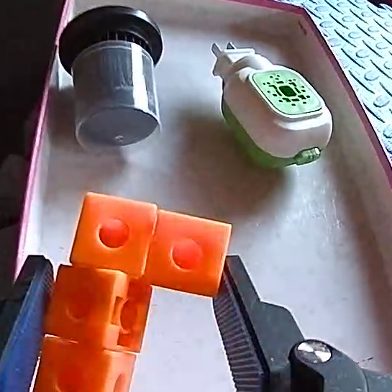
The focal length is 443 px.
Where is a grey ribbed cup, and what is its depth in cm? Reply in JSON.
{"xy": [117, 87], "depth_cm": 21.1}
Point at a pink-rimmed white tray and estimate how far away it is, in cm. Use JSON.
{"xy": [315, 267], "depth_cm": 20.5}
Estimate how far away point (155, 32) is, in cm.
23.3
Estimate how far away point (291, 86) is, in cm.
23.0
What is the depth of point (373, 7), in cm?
46.1
